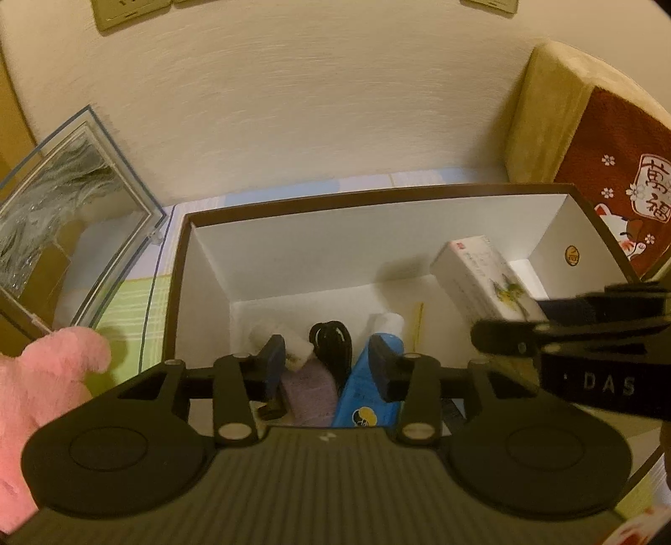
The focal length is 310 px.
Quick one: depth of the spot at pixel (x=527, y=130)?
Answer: Approx. 31.0 centimeters.
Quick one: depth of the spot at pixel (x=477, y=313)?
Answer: Approx. 16.3 centimeters.
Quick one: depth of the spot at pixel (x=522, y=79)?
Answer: Approx. 30.9 centimeters.
